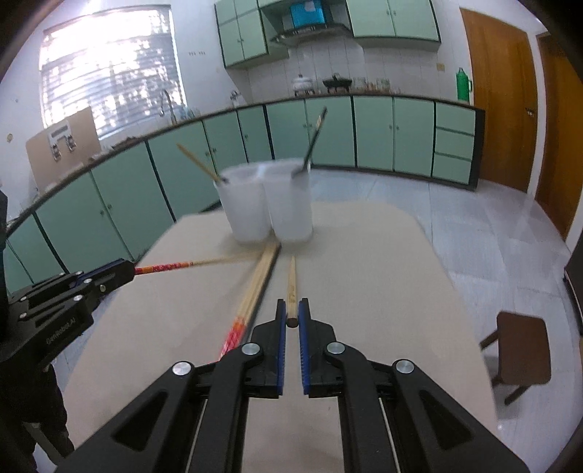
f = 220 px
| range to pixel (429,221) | 1.24 metres |
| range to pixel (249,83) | 2.40 metres |
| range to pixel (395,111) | 1.49 metres |
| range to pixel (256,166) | 0.36 metres |
